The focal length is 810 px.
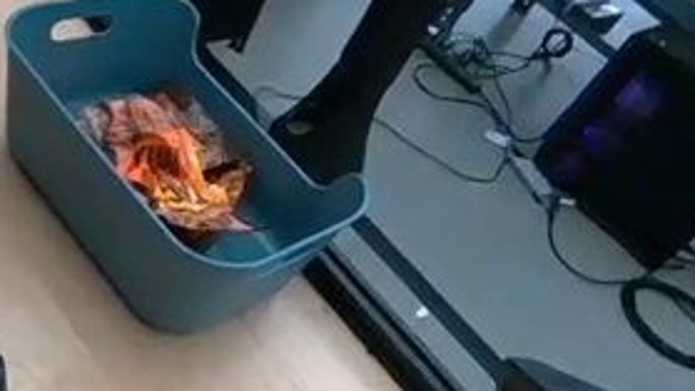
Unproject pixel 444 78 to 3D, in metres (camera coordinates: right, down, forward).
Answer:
(0.297, -0.378, 2.784)

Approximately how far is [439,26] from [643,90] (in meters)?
0.79

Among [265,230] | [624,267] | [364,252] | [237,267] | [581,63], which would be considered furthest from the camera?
[581,63]

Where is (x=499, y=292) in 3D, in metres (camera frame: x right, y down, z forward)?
(0.361, 0.244, 2.104)

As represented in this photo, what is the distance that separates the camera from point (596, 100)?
251.2cm

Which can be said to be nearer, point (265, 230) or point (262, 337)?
point (262, 337)

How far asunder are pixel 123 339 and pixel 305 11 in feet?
7.68

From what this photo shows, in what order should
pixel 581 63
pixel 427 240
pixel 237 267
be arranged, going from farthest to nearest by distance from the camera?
1. pixel 581 63
2. pixel 427 240
3. pixel 237 267

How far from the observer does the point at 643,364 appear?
217.3 centimetres

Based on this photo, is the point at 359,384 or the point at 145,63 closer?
the point at 359,384

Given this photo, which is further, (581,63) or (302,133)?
(581,63)

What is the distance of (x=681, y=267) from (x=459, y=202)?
2.446ft

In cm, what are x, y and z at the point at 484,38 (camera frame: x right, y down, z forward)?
(47.1, -56.3, 312.9)

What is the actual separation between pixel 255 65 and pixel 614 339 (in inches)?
46.42

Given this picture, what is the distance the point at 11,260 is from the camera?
408mm

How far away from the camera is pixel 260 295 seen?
43.9 centimetres

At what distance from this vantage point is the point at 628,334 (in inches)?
88.10

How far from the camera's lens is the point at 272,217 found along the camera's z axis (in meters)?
0.51

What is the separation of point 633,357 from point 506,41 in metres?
1.42

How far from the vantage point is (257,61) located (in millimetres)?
2319

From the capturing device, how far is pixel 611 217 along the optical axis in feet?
8.39

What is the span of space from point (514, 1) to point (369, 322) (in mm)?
3121

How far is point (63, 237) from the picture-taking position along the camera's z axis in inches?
17.18
